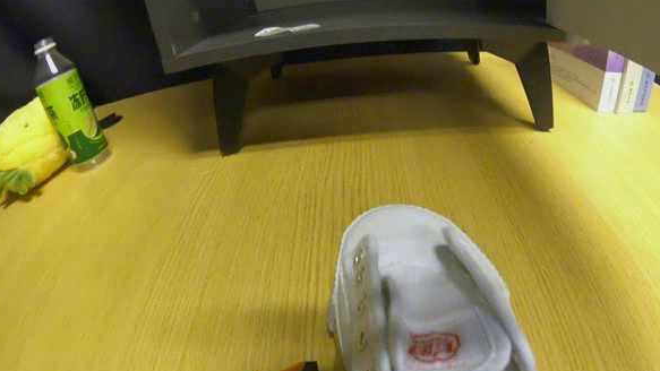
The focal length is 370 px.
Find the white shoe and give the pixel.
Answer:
[420,322]

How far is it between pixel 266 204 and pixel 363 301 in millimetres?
168

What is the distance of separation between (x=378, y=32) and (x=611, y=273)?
0.830ft

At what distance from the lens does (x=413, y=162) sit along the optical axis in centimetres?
29.8

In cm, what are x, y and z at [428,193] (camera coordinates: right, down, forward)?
(7.1, 0.6, 26.0)

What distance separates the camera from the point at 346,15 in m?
0.333

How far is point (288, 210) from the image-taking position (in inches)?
10.68

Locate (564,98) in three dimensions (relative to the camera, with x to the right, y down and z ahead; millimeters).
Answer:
(282, -129, 379)

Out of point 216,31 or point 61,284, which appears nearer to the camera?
point 61,284

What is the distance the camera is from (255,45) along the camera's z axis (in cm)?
27.5

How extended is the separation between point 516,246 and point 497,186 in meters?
0.067

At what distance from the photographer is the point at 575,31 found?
0.691ft

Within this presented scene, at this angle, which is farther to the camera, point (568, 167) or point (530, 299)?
point (568, 167)

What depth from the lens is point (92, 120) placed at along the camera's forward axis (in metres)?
0.391

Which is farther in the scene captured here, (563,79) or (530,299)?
(563,79)

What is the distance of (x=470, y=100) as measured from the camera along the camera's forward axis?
0.387m

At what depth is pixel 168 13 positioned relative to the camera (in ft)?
0.877

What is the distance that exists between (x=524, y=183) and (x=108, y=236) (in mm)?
352
